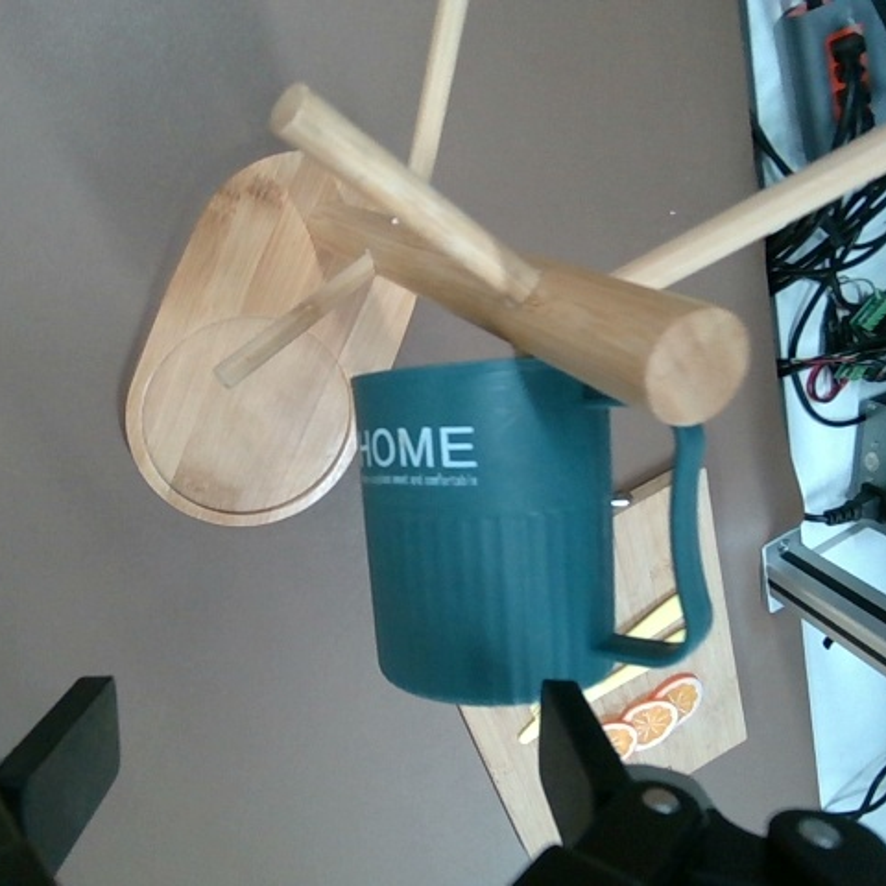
Horizontally, the handle located at <652, 654> is offset from the gripper to the right.
Along where the gripper points, the separation between its tips and the handle located at <652, 654> is 3.6 centimeters.
The gripper's vertical error to the handle located at <652, 654>, expressed in its own frame, is 0.2 centimeters up.
